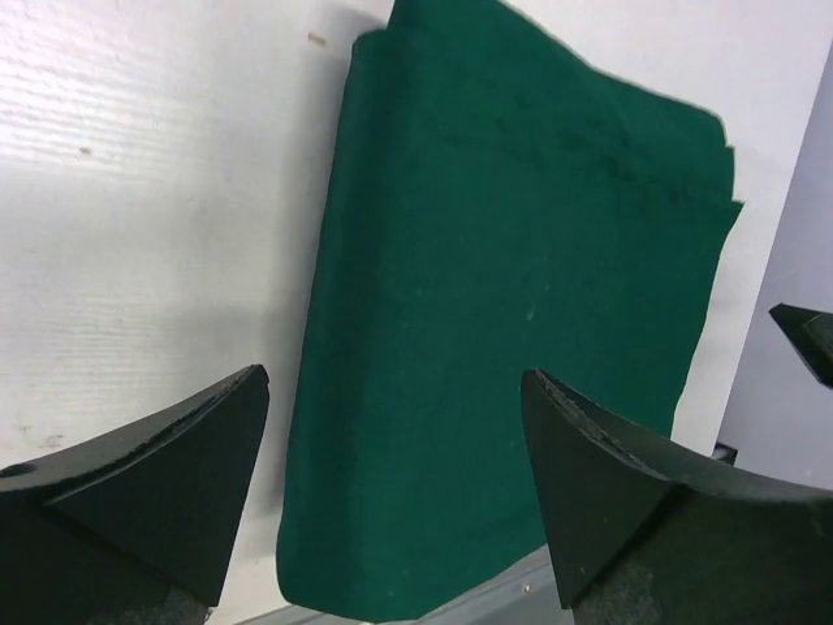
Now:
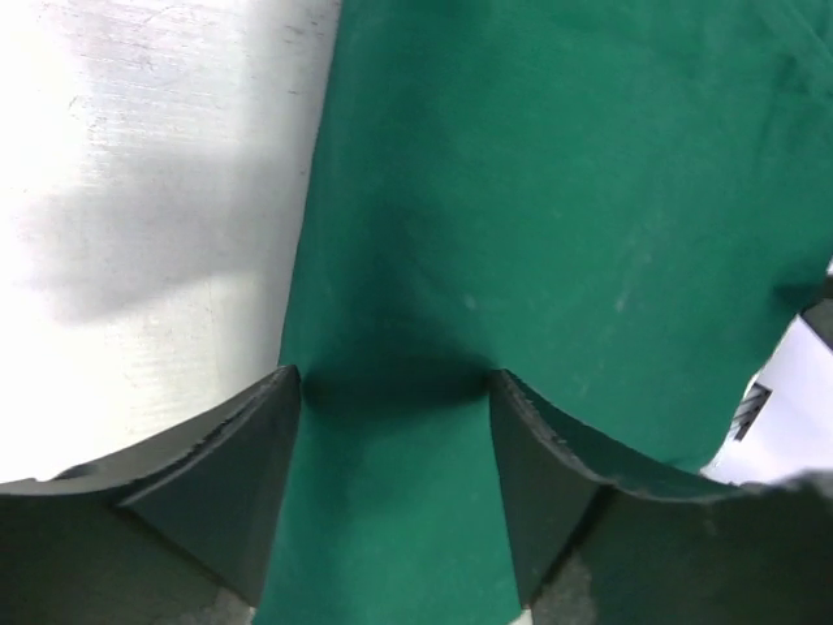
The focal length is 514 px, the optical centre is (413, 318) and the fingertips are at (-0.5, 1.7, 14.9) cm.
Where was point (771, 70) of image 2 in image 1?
[603, 166]
